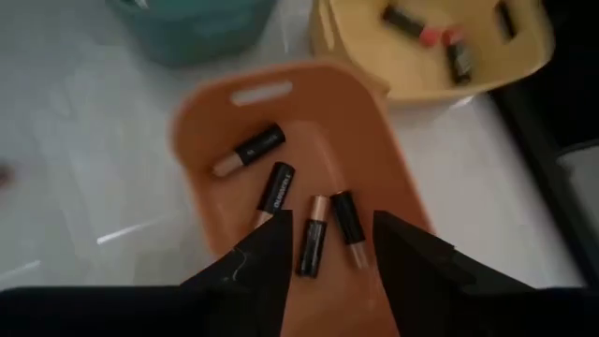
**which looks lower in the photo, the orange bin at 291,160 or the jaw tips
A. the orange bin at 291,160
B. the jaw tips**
B

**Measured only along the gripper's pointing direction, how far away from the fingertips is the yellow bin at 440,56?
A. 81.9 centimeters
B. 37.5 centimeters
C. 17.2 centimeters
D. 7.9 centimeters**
C

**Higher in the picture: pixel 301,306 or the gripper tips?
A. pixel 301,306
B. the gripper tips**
B

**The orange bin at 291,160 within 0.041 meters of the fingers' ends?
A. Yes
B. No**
B

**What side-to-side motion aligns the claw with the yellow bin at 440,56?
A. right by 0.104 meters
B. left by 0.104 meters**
A

